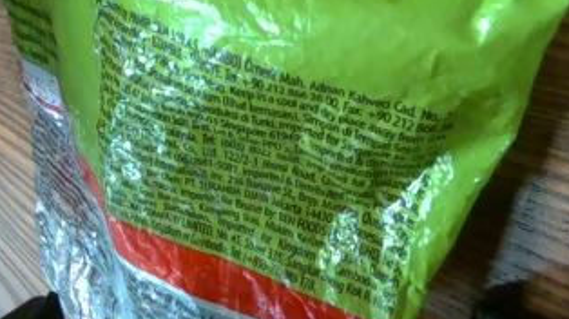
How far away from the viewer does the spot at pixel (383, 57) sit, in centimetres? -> Around 7.0 cm.
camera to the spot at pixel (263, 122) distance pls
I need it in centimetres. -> Close to 8.3 cm.
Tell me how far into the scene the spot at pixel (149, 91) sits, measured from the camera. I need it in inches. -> Roughly 3.6 in.
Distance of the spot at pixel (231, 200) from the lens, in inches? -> Maybe 3.7 in.
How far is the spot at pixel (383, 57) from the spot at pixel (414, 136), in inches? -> About 0.4 in, straight-line.
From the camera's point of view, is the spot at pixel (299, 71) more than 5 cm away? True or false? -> true
